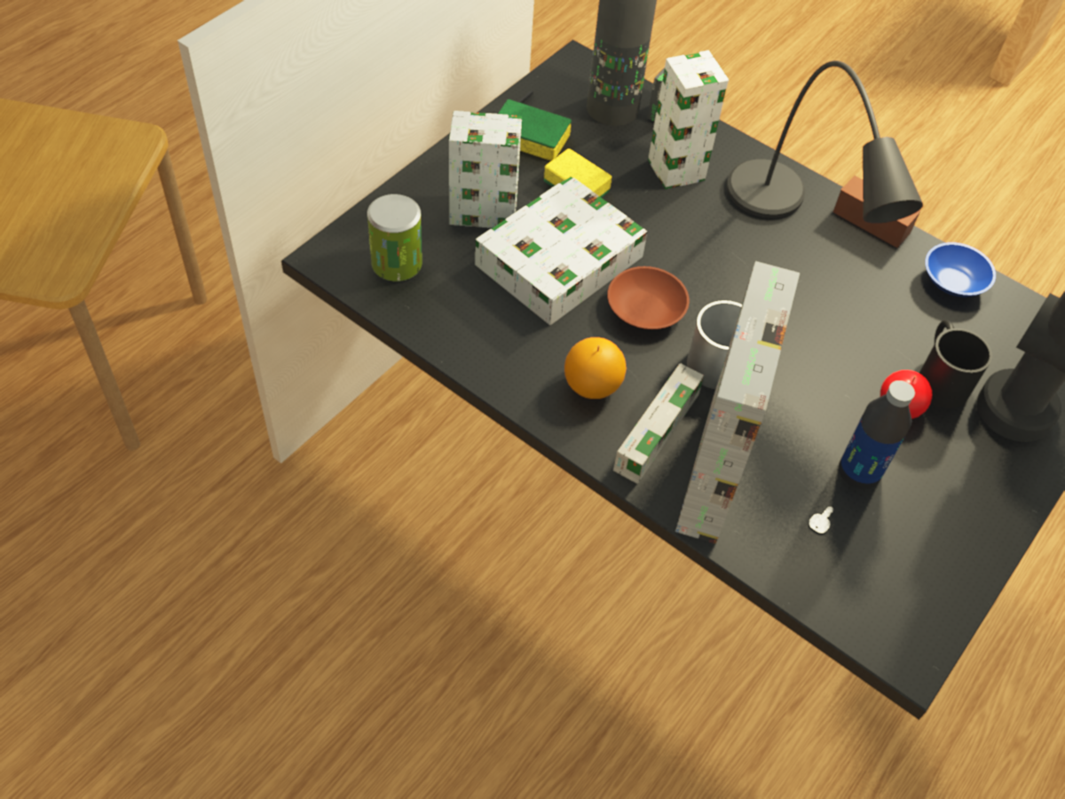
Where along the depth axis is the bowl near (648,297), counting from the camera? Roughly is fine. 1.7 m
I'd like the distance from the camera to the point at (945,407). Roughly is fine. 1.6 m
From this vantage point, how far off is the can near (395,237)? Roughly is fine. 1.6 m
